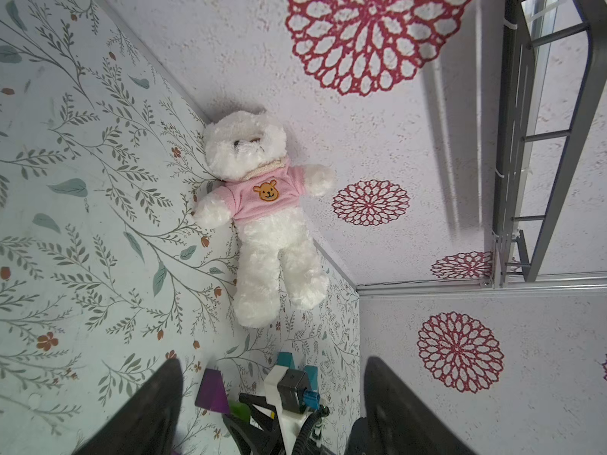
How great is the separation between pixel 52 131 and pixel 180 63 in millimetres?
212

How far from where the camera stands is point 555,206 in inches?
14.05

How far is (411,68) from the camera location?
0.36 metres

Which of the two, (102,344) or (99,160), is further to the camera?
(99,160)

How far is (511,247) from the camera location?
0.59 m

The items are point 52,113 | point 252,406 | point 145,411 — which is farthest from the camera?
point 252,406

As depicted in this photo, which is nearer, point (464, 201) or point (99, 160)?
point (99, 160)

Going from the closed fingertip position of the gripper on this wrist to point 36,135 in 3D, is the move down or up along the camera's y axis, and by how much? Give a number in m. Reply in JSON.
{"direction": "up", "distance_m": 0.130}

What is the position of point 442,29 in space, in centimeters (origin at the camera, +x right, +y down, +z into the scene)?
(16.7, -22.5, 32.5)

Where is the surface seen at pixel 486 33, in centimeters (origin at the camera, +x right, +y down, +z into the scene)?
(21.6, -21.7, 32.7)

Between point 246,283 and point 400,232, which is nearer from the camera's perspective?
point 246,283

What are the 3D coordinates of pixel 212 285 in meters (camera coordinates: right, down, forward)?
(-0.136, 0.081, 0.366)

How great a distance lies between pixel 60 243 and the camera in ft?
0.71

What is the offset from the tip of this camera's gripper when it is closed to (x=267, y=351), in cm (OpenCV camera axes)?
(-5.6, 15.4, 35.0)

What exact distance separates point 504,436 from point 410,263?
0.46 meters

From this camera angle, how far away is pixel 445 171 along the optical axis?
513mm

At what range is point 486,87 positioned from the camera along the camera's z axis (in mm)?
379

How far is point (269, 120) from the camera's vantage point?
1.276 feet

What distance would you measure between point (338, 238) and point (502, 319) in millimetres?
521

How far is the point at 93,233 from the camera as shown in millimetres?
241

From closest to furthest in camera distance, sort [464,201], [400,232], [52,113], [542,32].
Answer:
[52,113]
[542,32]
[464,201]
[400,232]

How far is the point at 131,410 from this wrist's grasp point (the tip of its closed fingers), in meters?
0.05

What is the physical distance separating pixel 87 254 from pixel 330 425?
1.972 feet

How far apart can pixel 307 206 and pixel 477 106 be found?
0.36 meters

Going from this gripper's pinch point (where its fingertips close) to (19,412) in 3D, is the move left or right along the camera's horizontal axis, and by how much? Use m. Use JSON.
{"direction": "left", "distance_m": 0.211}

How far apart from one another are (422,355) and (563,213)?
0.52 metres

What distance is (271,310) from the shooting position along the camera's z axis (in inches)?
14.08
